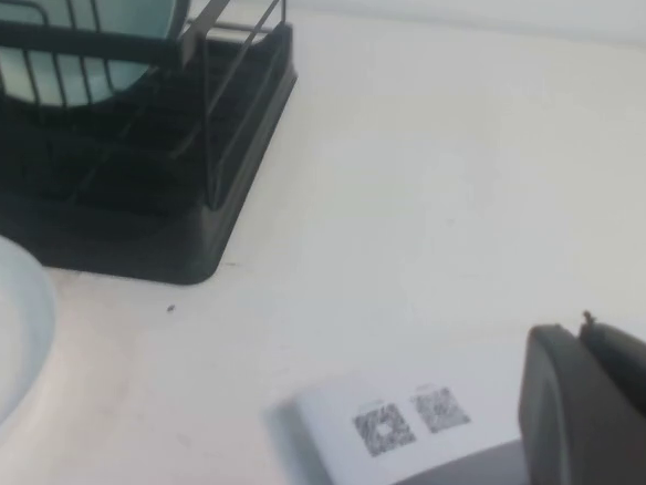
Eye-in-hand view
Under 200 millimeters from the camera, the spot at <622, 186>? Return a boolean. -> False
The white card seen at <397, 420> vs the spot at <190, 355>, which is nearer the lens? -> The white card seen at <397, 420>, I think.
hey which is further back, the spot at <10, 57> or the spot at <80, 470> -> I think the spot at <10, 57>.
